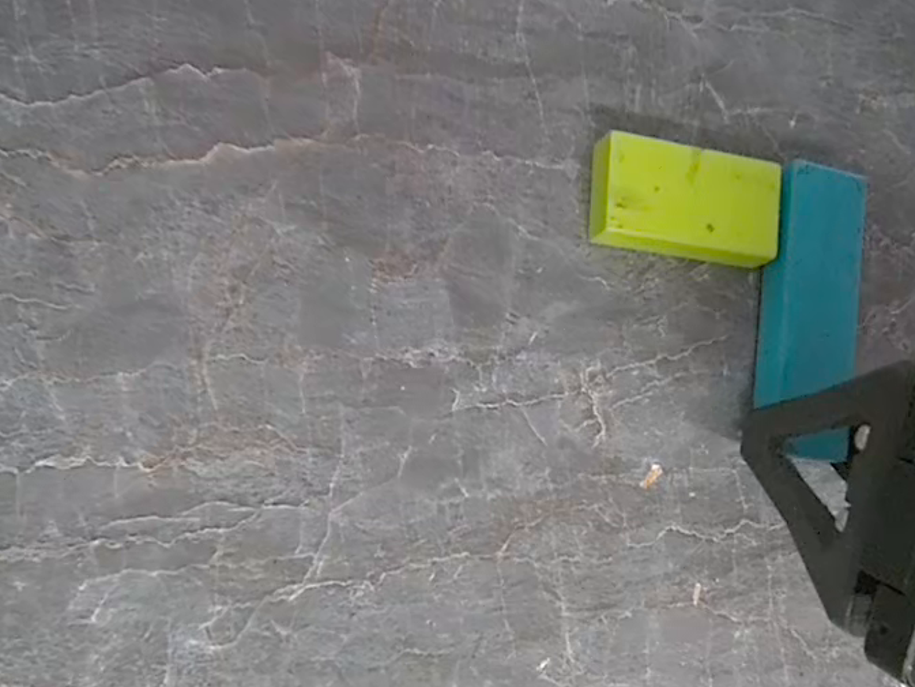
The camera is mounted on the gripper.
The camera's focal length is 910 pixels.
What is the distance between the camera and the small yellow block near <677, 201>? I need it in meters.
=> 0.284
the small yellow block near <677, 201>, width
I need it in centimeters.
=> 3.2
